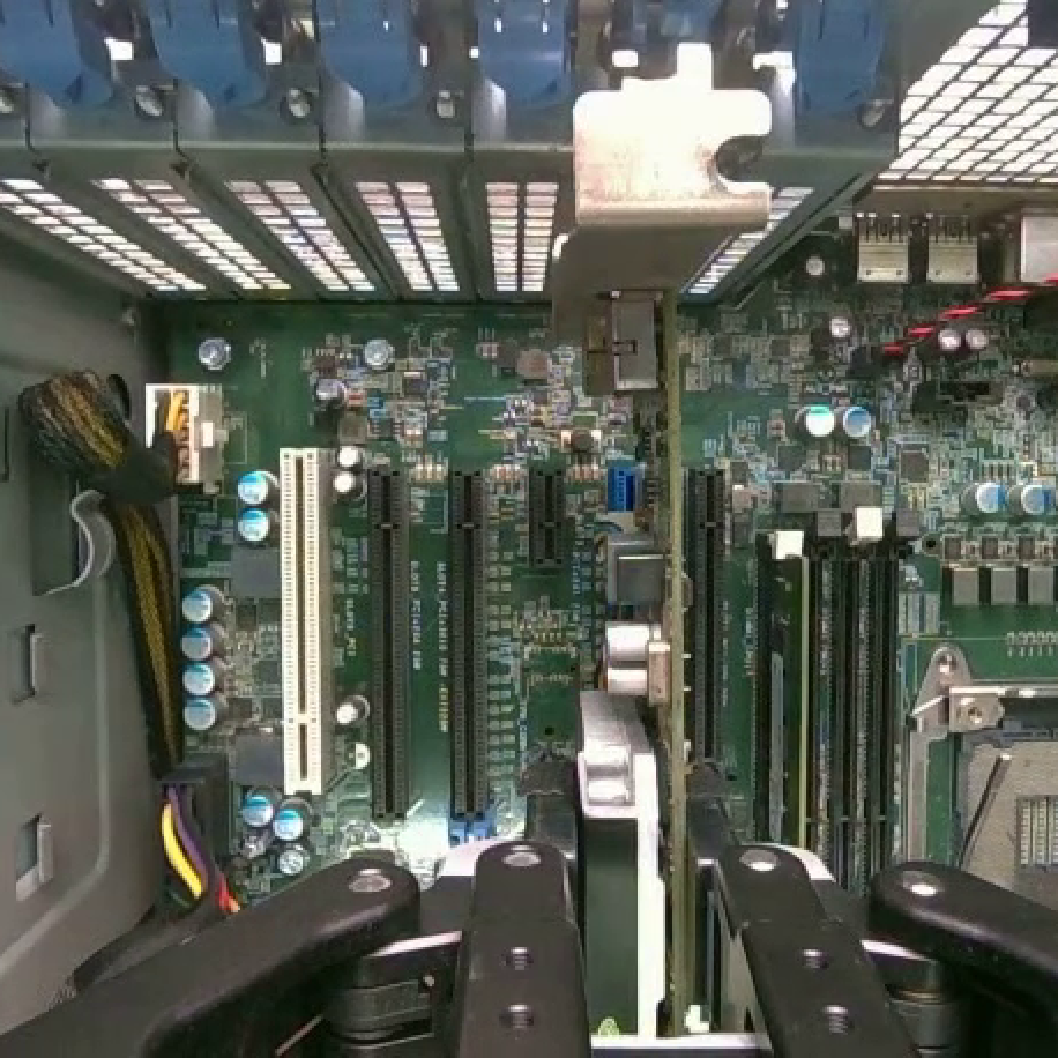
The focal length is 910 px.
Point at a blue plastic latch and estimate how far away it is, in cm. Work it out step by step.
Location: (366, 19)
Edge pixels: (318, 35), (414, 20)
Apparent size = sqrt((414 - 318)^2 + (35 - 20)^2) = 97 px
Actual size ≈ 1.2 cm
Distance = focal length * actual size / apparent size = 910 * 1.2 / 97 = 11.3 cm
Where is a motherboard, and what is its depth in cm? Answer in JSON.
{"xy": [504, 410], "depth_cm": 24.0}
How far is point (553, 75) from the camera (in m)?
0.121
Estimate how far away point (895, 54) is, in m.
0.131
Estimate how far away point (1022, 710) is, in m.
0.249
